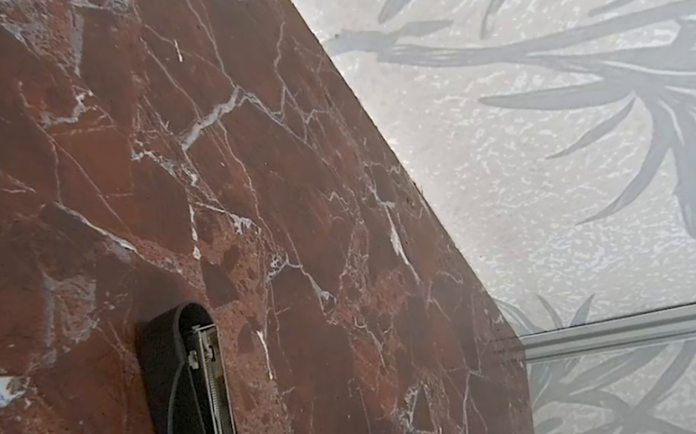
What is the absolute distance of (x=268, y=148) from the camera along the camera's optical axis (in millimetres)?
379

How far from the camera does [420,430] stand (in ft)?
1.547

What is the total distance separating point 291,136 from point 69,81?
18.7 centimetres

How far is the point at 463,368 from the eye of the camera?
2.021 ft

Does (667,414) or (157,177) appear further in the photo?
(667,414)

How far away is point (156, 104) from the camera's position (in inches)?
11.49

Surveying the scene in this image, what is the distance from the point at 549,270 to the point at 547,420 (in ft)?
0.763

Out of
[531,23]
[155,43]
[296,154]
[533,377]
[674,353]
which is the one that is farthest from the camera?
[533,377]

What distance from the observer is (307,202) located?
16.08 inches

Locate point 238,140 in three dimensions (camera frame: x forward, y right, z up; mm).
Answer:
(351, -70, 44)

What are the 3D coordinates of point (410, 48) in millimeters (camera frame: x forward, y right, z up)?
(558, 55, 146)

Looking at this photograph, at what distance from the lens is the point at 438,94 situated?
0.597m

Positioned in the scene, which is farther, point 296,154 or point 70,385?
point 296,154

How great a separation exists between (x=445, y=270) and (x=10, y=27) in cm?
50.4

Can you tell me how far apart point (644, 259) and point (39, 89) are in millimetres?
769

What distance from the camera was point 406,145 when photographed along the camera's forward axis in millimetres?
645

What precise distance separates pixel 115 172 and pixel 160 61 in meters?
0.078

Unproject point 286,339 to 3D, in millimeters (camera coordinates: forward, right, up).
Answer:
(338, -39, -71)

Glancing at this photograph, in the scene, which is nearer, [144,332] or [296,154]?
[144,332]

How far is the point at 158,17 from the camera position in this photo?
314 millimetres

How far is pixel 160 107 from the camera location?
0.293 metres

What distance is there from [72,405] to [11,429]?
0.083 ft

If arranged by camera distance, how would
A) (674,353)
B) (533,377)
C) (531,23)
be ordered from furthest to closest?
(533,377), (674,353), (531,23)
